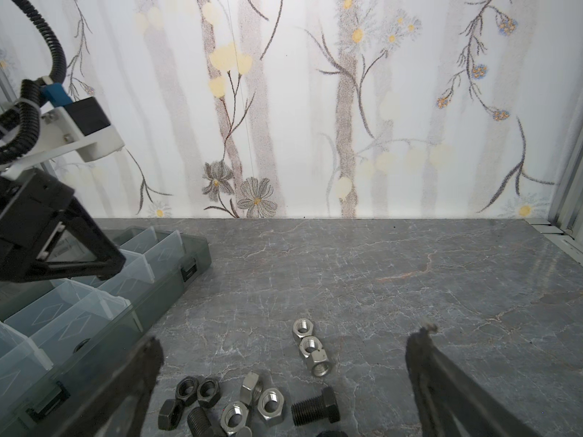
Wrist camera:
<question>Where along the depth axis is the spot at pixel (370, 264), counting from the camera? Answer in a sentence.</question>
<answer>It's roughly 40.7 cm from the lens.</answer>
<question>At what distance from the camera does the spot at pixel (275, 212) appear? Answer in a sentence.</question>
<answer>I'd say 59.3 cm.</answer>
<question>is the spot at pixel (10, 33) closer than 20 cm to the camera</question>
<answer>Nope.</answer>
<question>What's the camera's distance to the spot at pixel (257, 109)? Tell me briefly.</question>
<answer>Somewhere near 50.2 cm.</answer>
